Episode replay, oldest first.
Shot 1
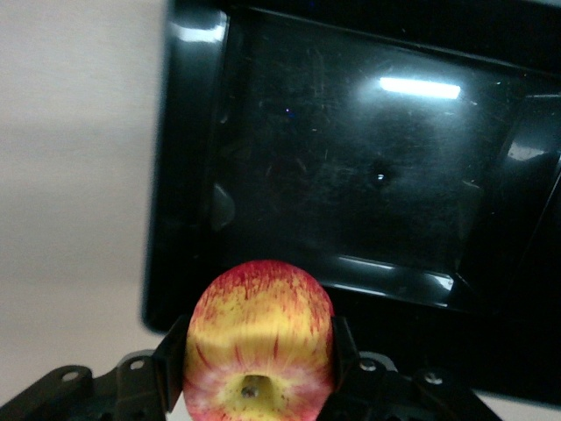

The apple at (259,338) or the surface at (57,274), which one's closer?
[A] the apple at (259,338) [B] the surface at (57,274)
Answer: [A]
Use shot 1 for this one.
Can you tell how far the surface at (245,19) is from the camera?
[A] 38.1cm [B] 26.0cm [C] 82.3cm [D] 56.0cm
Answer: [B]
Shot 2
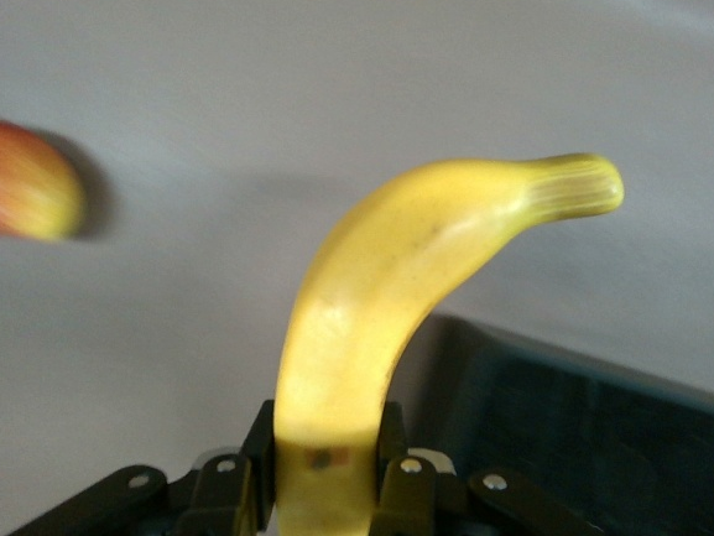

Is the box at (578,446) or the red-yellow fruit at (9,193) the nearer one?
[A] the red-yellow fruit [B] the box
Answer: [A]
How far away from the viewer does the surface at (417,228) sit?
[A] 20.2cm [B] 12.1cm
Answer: [B]
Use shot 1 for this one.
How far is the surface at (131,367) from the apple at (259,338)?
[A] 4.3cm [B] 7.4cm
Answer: [A]
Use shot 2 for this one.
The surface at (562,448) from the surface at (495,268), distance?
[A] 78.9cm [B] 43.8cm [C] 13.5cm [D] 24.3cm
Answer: [C]
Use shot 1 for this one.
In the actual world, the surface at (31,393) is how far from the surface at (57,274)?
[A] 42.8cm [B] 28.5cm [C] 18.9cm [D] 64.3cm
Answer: [B]
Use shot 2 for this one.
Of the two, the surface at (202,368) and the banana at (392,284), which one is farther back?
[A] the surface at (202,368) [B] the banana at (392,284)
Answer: [A]
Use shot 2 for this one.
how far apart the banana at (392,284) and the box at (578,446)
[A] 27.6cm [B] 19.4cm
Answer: [A]
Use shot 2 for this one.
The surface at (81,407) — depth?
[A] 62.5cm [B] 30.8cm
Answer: [B]
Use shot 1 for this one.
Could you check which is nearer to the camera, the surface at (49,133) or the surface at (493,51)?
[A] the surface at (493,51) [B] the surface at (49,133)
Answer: [A]
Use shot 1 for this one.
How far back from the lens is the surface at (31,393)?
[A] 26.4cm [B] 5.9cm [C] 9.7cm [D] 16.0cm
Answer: [C]
